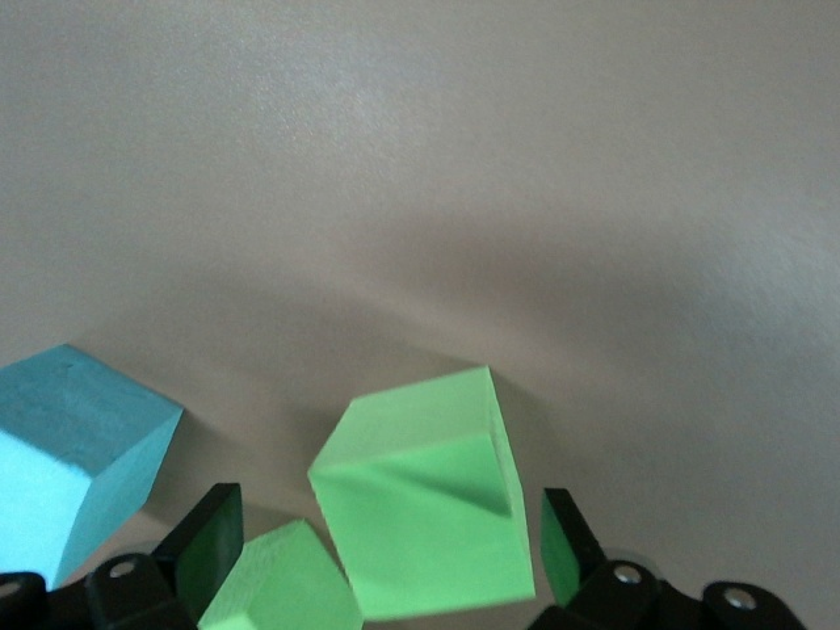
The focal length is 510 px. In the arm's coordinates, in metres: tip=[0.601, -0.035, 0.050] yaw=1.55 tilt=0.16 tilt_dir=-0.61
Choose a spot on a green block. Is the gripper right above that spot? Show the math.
Green block: pixel (415, 479)
Spot straight below the gripper: (392, 512)
Offset right in the image ≈ 0.008 m
Offset up in the image ≈ 0.013 m
Image right, in the arm's axes = (cos(yaw), sin(yaw)) = (cos(1.55), sin(1.55)) = (0.021, 1.000)
Image up, in the arm's axes = (-sin(yaw), cos(yaw)) = (-1.000, 0.021)
Move = offset right × image right + offset up × image up = 0.008 × (0.021, 1.000) + 0.013 × (-1.000, 0.021) = (-0.013, 0.008) m
New position = tip + move = (0.601, -0.035) + (-0.013, 0.008) = (0.588, -0.027) m
Length of the move = √((-0.013)² + 0.008²) = 0.015 m
Lined up (within 0.02 m)? 0.015 < 0.02, so yes
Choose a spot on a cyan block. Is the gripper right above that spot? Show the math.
Cyan block: pixel (85, 433)
Spot straight below the gripper: (392, 512)
Offset right in the image ≈ -0.119 m
Offset up in the image ≈ 0.017 m
Image right, in the arm's axes = (cos(yaw), sin(yaw)) = (cos(1.55), sin(1.55)) = (0.021, 1.000)
Image up, in the arm's axes = (-sin(yaw), cos(yaw)) = (-1.000, 0.021)
Move = offset right × image right + offset up × image up = -0.119 × (0.021, 1.000) + 0.017 × (-1.000, 0.021) = (-0.019, -0.119) m
New position = tip + move = (0.601, -0.035) + (-0.019, -0.119) = (0.582, -0.154) m
Length of the move = √((-0.019)² + (-0.119)²) = 0.121 m
Lined up (within 0.02 m)? 0.121 ≥ 0.02, so no
